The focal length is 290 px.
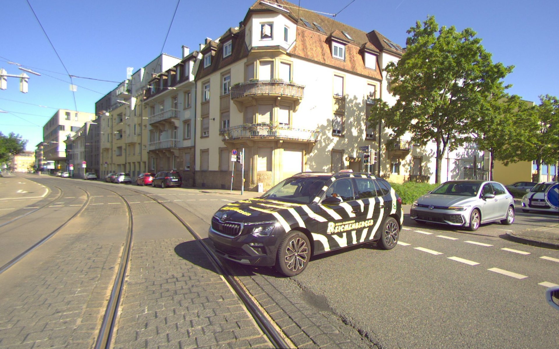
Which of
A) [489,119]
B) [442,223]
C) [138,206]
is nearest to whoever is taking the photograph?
[442,223]

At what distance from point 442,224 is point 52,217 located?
11.6m

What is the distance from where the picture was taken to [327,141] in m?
26.2

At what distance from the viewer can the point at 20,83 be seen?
13584 mm

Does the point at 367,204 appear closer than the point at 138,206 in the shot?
Yes

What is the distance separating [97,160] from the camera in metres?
62.5

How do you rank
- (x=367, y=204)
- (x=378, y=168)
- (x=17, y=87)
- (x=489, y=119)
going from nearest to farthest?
1. (x=367, y=204)
2. (x=17, y=87)
3. (x=489, y=119)
4. (x=378, y=168)

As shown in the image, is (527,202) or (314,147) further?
(314,147)

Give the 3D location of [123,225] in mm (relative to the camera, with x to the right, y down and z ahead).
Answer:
(-4211, 1246, 7635)

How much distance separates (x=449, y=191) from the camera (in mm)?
8950

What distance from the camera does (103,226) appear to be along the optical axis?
7.29 metres

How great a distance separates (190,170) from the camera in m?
31.4

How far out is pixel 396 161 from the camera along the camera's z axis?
103 ft

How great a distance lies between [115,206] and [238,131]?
14971mm

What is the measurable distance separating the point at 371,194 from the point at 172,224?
5.29 metres

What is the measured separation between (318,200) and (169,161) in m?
34.3

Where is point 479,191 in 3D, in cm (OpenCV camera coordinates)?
(602, 43, 875)

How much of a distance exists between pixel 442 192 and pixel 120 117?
53.6m

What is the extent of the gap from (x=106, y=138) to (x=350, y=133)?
49.8m

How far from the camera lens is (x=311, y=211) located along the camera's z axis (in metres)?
4.47

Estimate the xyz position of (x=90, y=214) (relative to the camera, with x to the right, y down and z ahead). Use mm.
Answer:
(-6021, 1159, 9053)

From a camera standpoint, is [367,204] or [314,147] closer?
[367,204]

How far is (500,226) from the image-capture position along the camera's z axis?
8426 mm
